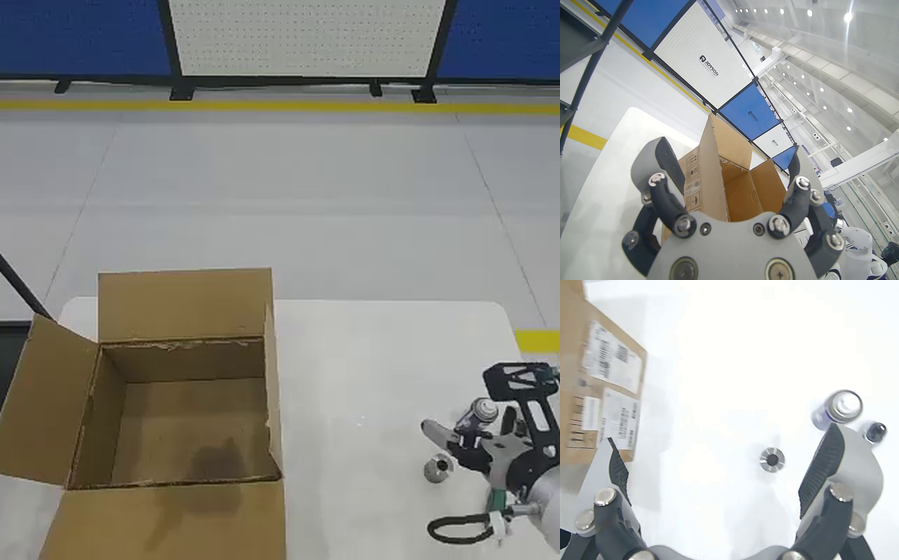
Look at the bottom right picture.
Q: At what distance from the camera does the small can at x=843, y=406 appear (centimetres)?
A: That's 25.2 cm.
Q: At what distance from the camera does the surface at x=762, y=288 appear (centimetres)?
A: That's 40.6 cm.
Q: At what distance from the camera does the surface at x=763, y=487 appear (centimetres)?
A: That's 35.9 cm.
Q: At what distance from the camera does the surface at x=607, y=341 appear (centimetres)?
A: That's 32.8 cm.
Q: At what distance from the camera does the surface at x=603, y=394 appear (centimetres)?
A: That's 32.9 cm.
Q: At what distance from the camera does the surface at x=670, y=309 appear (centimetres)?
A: That's 44.4 cm.
